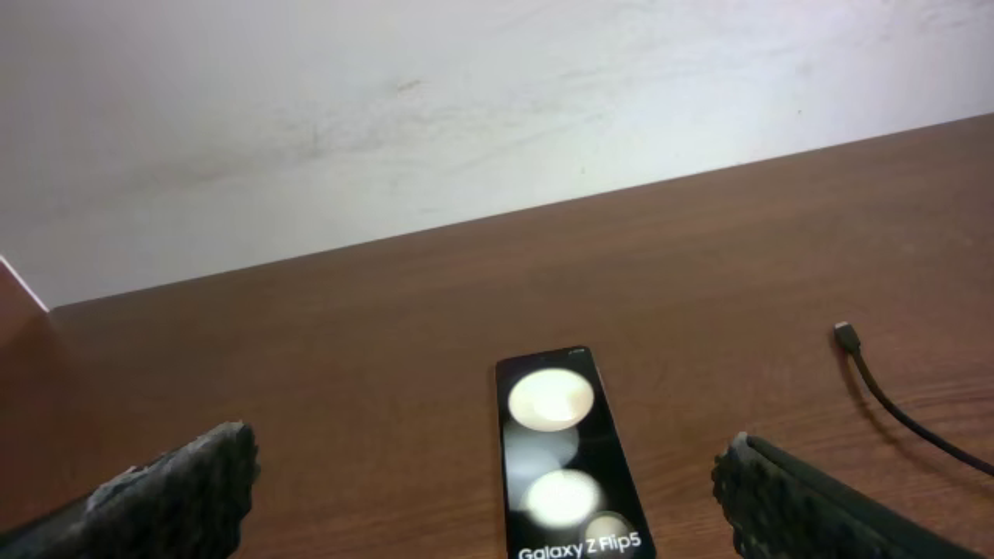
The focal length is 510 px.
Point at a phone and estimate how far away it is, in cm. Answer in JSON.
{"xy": [575, 517], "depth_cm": 25.9}
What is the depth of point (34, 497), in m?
0.357
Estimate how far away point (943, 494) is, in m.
0.239
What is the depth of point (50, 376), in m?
0.501
